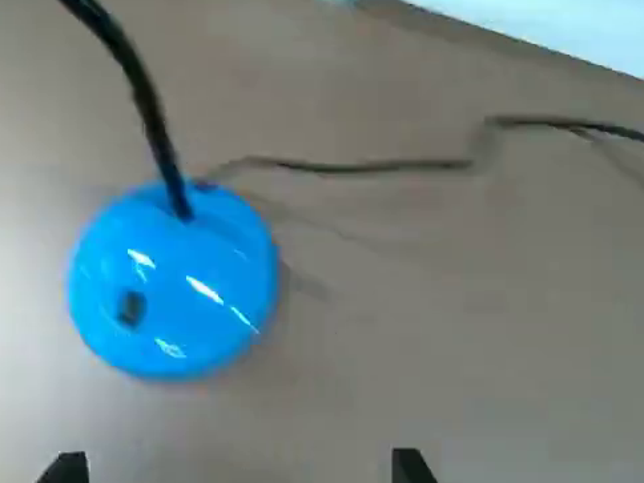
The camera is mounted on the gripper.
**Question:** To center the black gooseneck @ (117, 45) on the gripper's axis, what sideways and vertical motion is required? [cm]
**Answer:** left: 5.9, then up: 14.4

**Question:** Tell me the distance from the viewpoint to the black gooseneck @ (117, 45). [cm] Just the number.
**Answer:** 22.2

